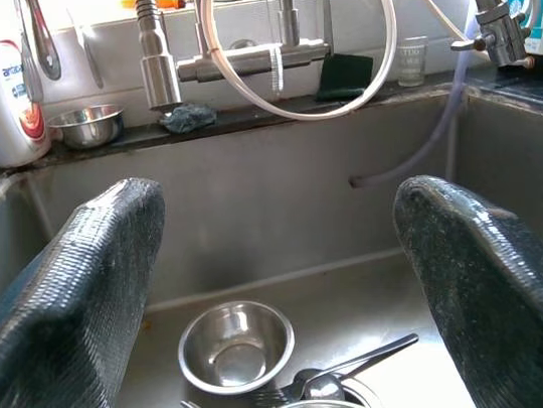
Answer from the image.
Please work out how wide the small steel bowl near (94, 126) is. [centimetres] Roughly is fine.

7 cm

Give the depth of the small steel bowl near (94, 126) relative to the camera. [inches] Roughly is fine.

17 in

